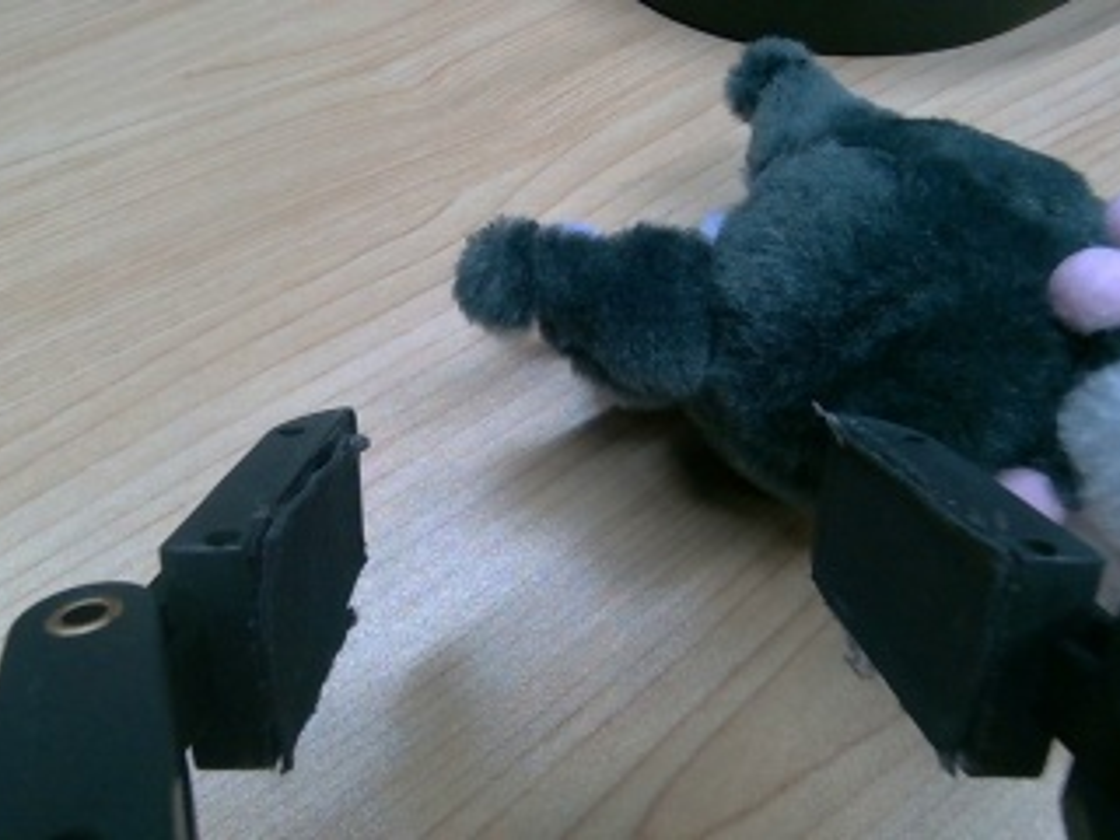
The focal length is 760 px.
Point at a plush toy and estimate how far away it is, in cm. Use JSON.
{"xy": [876, 295], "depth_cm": 9.8}
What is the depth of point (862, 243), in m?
0.100
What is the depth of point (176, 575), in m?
0.069
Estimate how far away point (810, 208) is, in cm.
10.6
